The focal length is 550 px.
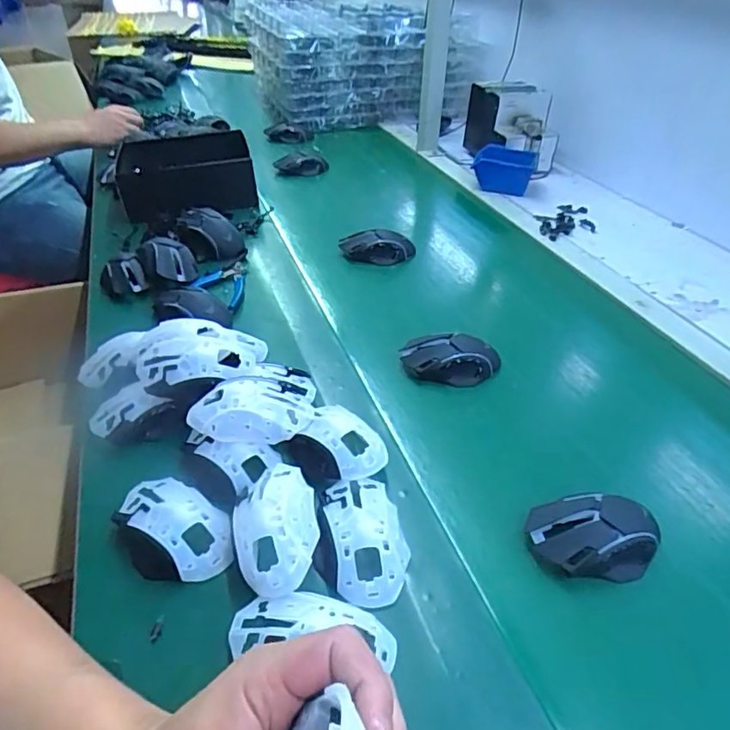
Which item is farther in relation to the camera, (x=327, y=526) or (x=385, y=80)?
(x=385, y=80)

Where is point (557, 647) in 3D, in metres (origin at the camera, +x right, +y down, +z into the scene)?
(0.140, 0.206, 0.397)

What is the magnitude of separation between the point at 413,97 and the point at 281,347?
1029 mm

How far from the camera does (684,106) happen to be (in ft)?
3.628

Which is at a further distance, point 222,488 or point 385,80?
point 385,80

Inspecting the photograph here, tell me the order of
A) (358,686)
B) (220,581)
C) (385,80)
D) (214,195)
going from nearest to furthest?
1. (358,686)
2. (220,581)
3. (214,195)
4. (385,80)

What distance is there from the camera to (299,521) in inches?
16.93

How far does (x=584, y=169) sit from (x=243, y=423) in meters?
1.017

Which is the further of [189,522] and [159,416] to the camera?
[159,416]

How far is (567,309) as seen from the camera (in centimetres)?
85.5

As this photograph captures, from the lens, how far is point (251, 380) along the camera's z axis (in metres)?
0.531

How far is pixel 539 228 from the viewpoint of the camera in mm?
939

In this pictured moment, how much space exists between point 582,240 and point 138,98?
1461mm

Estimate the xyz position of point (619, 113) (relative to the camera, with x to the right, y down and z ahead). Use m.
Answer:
(0.533, -0.526, 1.145)

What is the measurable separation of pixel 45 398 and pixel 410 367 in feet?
2.380

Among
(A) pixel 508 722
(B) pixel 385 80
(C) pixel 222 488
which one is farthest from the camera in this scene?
(B) pixel 385 80

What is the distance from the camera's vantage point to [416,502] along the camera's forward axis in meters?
0.499

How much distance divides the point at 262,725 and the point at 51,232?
1.345 metres

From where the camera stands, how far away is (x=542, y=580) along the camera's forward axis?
1.443ft

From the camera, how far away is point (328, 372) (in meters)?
0.629

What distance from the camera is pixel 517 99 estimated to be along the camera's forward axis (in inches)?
43.16

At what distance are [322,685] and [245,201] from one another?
939mm

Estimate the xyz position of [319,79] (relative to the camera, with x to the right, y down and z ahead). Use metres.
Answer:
(-0.116, -0.720, 1.380)
